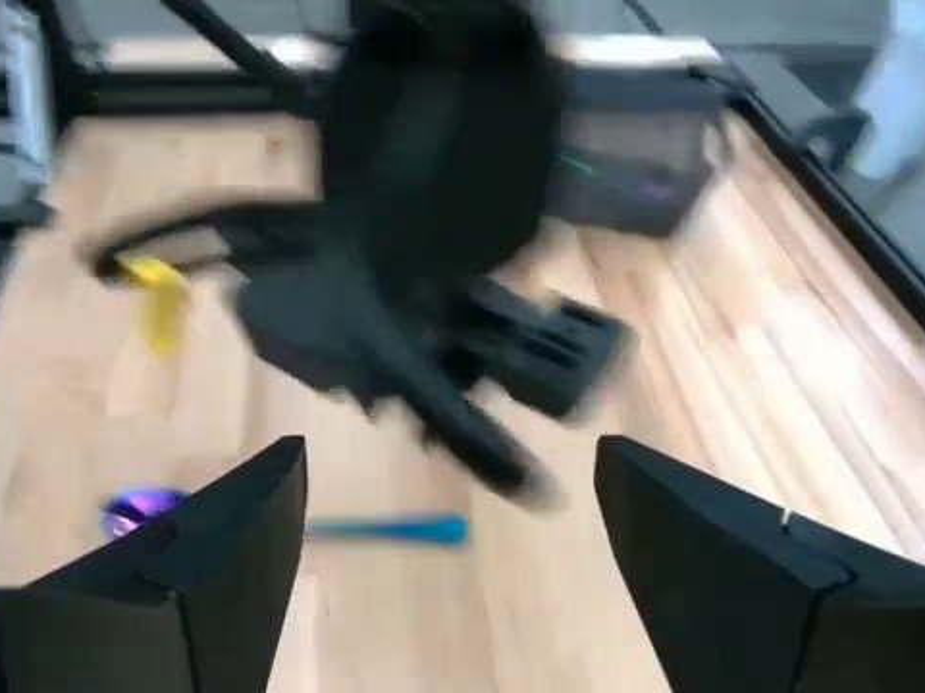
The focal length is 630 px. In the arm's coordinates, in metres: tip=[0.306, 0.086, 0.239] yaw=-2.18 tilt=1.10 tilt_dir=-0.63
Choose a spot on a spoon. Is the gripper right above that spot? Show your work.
Spoon: pixel (367, 528)
Spot straight below the gripper: below the picture
Gap right in the picture ~ -0.025 m
Gap up in the picture ~ 0.111 m
Picture right, in the arm's axes = (cos(yaw), sin(yaw)) = (cos(-2.18), sin(-2.18)) = (-0.572, -0.820)
Picture up, in the arm's axes = (-sin(yaw), cos(yaw)) = (0.820, -0.572)
Move = gap right * picture right + gap up * picture up = -0.025 * (-0.572, -0.820) + 0.111 * (0.820, -0.572) = (0.105, -0.043) m
Target = tip + move = (0.306, 0.086) + (0.105, -0.043) = (0.411, 0.043) m
Length of the move = sqrt(0.105**2 + (-0.043)**2) = 0.113 m
Lined up (within 0.02 m)? 0.113 >= 0.02, so no
